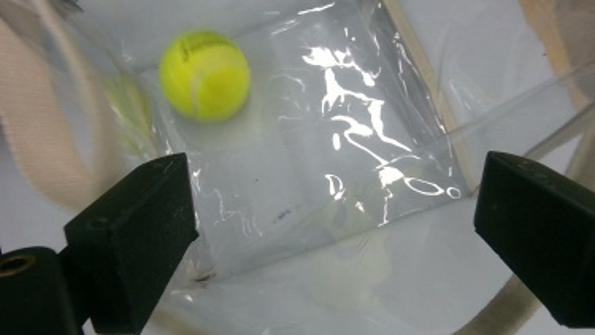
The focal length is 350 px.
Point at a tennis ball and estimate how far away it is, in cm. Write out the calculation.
Position in the image: (205, 70)
Edge pixels: (159, 77), (249, 77)
Size in the image = 249 - 159 = 90 px
Physical size: about 6.9 cm
Depth = focal length * physical size / size in the image = 350 * 6.9 / 90 = 26.8 cm
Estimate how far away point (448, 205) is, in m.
0.284
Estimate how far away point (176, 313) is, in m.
0.276
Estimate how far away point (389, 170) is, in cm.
28.8
